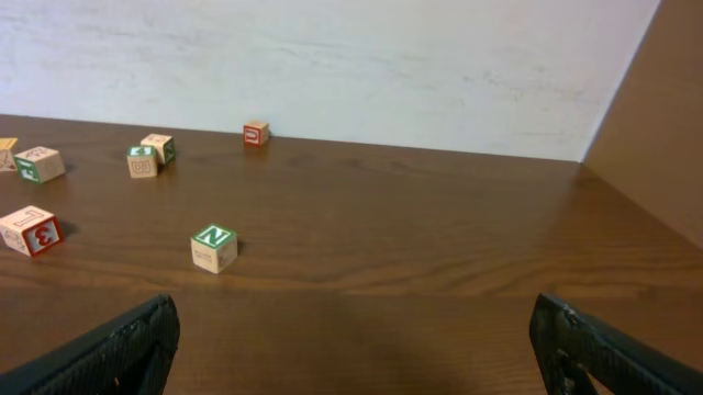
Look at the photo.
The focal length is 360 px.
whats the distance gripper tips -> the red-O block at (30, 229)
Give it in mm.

346mm

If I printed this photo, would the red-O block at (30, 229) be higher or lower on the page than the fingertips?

higher

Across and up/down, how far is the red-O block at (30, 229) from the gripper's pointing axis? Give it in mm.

left by 276mm, down by 82mm

